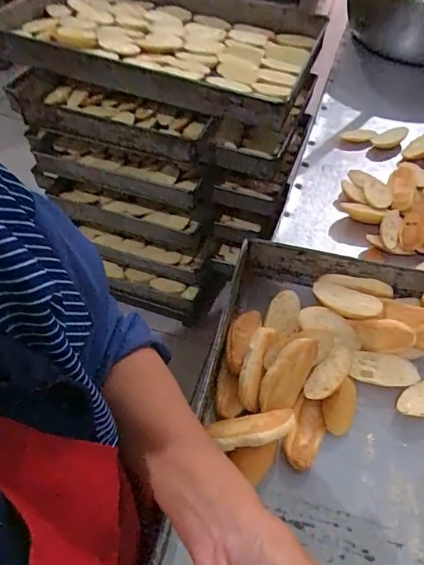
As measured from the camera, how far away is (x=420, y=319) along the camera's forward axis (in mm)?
510

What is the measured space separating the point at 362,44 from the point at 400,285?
679mm

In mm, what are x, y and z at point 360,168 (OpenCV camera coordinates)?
(250, -190, 756)

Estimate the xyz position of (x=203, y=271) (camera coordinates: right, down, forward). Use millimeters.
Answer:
(-19, -26, 1113)

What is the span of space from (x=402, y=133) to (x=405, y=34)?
0.248 metres

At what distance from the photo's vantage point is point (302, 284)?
591 mm

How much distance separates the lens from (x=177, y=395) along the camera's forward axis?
1.130 feet

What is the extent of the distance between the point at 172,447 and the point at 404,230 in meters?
0.482

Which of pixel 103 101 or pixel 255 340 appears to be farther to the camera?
pixel 103 101

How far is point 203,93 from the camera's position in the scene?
2.686 feet

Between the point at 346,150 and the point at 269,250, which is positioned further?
the point at 346,150

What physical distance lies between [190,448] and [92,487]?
0.220 ft

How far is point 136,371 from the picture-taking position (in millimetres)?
350

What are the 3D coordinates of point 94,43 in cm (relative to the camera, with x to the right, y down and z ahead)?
(-23.1, -47.2, 94.2)

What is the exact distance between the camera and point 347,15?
0.970 metres

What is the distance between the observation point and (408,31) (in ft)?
2.867

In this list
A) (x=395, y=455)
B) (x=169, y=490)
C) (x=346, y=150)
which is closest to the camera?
(x=169, y=490)

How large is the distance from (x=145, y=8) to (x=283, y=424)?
3.212 ft

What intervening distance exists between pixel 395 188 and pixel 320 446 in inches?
16.59

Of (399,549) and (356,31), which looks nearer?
(399,549)

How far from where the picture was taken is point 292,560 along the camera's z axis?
0.236 m

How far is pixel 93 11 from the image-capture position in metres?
1.038

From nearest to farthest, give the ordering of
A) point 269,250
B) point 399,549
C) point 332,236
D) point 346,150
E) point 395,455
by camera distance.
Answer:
1. point 399,549
2. point 395,455
3. point 269,250
4. point 332,236
5. point 346,150
